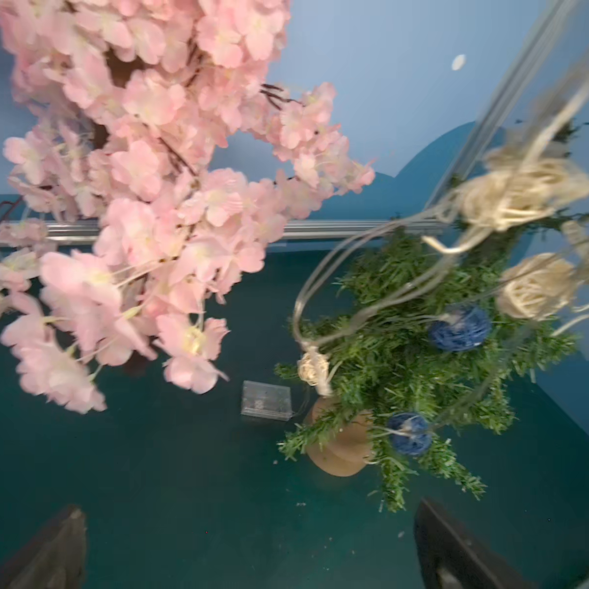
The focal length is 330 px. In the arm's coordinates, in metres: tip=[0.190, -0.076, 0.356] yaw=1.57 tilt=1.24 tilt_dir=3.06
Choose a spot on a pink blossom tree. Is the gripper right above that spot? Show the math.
Pink blossom tree: at (99, 47)
Where the gripper would land: below the image
Gap right in the image ≈ -0.119 m
Gap up in the image ≈ 0.275 m
Image right, in the arm's axes = (cos(yaw), sin(yaw)) = (cos(1.57), sin(1.57)) = (0.001, 1.000)
Image up, in the arm's axes = (-sin(yaw), cos(yaw)) = (-1.000, 0.001)
Move = gap right × image right + gap up × image up = -0.119 × (0.001, 1.000) + 0.275 × (-1.000, 0.001) = (-0.275, -0.119) m
Target = tip + move = (0.190, -0.076) + (-0.275, -0.119) = (-0.085, -0.195) m
Length of the move = √((-0.275)² + (-0.119)²) = 0.300 m
Lined up (within 0.02 m)? 0.300 ≥ 0.02, so no
